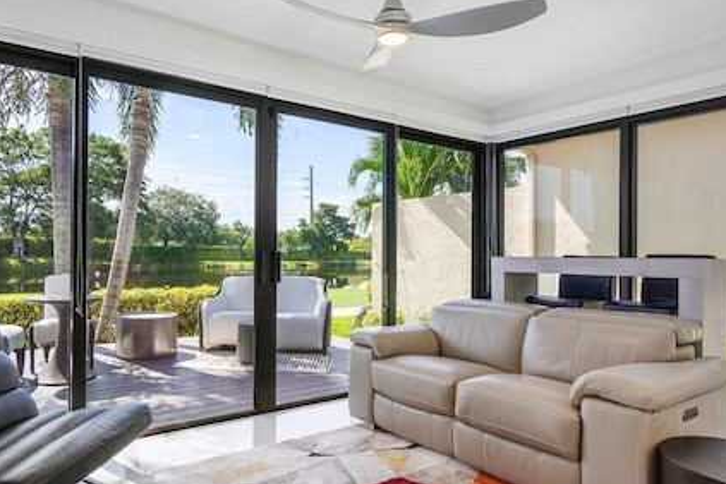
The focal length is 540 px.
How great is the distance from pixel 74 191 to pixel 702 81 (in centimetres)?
424

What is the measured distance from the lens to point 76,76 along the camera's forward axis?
10.1ft

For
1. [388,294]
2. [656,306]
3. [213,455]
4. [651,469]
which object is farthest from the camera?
[388,294]

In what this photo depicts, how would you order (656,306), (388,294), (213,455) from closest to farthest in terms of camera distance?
(213,455) → (656,306) → (388,294)

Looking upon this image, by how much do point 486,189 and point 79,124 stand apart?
383cm

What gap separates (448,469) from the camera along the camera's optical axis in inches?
113

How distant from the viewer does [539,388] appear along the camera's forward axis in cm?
269

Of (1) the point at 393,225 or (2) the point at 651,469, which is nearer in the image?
(2) the point at 651,469

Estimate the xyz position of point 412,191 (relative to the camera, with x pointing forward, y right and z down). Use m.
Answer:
(5.03, 0.45, -0.47)

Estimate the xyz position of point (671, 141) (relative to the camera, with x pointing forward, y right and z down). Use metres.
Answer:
(4.31, 2.34, -0.76)

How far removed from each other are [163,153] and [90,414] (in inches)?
70.3

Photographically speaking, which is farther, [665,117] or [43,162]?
[665,117]

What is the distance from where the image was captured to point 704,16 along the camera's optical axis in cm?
354

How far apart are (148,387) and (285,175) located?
70.1 inches

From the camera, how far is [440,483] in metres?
2.68

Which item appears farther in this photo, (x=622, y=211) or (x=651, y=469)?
(x=622, y=211)

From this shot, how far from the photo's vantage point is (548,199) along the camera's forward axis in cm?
518

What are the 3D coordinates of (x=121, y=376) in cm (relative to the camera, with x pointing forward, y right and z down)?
(332, -155, 86)

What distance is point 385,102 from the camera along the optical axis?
4568 millimetres

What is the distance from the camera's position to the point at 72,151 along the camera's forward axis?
308 cm

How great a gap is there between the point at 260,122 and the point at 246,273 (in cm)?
110

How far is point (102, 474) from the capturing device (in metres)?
2.67

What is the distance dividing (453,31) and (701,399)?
6.71 ft
